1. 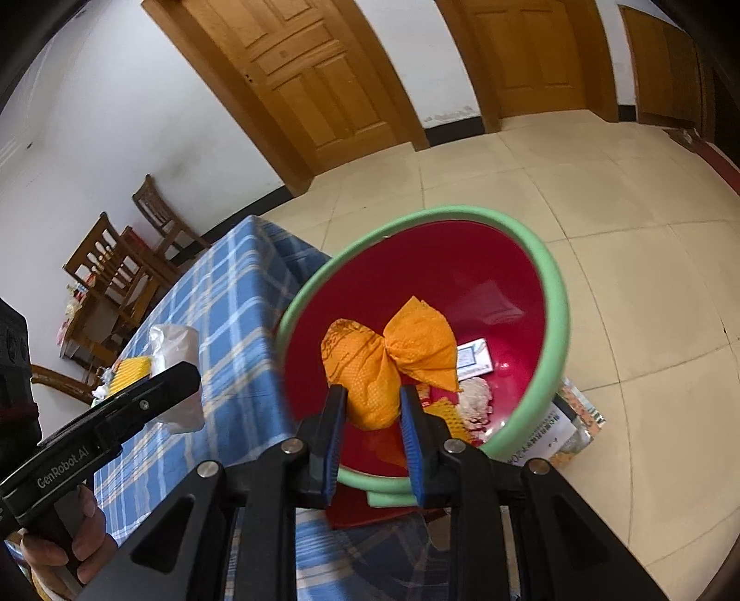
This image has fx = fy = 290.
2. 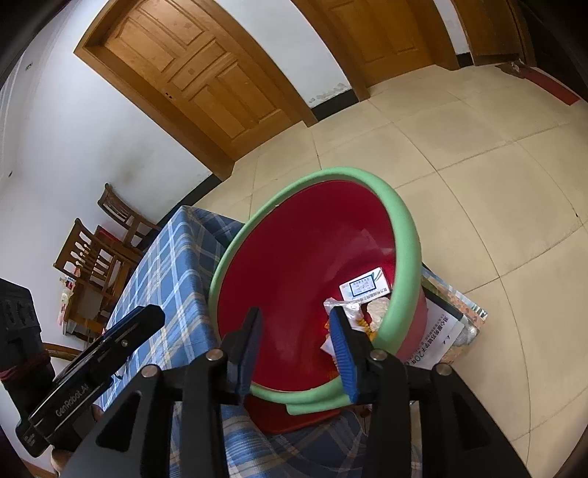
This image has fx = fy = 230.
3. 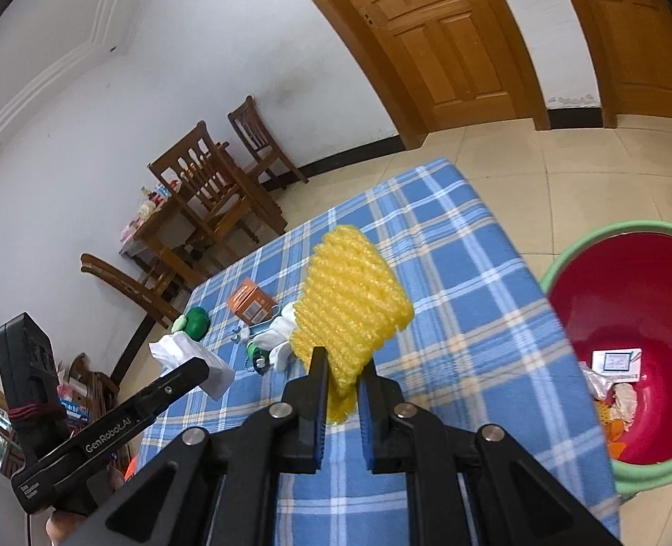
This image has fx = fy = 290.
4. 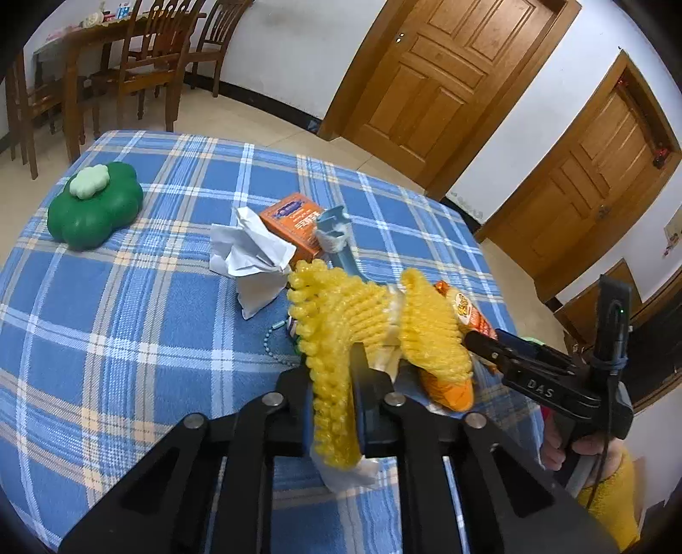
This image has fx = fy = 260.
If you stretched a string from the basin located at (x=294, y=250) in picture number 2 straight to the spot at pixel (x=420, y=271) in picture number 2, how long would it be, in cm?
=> 22.8 centimeters.
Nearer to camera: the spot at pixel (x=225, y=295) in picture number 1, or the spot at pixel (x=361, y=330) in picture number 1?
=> The spot at pixel (x=361, y=330) in picture number 1.
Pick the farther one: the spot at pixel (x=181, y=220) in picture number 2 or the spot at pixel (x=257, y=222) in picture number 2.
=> The spot at pixel (x=181, y=220) in picture number 2.
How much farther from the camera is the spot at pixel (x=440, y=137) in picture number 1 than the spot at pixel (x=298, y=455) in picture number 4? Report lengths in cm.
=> 129.6 centimeters.
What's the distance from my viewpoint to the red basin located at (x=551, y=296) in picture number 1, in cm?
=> 13.9 centimeters.
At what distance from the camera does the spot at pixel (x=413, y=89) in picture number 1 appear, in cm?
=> 113.4 centimeters.
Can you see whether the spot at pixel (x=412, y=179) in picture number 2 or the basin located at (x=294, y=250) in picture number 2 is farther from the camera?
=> The spot at pixel (x=412, y=179) in picture number 2.
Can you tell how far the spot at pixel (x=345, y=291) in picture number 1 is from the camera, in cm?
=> 30.9 centimeters.
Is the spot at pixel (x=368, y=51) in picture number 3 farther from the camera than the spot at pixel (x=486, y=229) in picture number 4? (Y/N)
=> N.
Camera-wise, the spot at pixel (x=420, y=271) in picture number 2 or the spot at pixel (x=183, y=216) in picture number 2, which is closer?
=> The spot at pixel (x=420, y=271) in picture number 2.
